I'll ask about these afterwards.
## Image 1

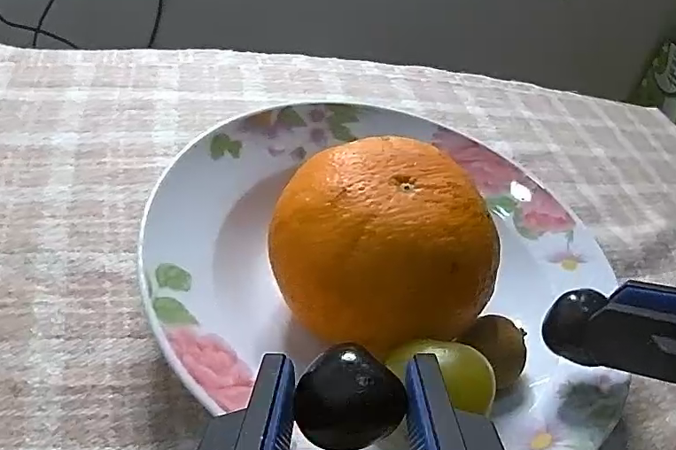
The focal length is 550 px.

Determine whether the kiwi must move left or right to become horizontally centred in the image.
Left.

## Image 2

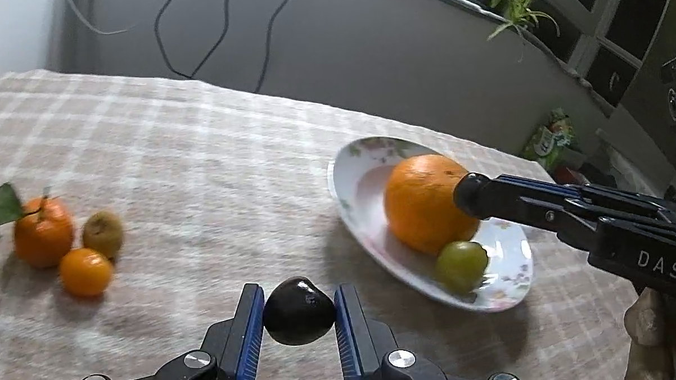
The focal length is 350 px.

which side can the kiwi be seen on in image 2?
Left.

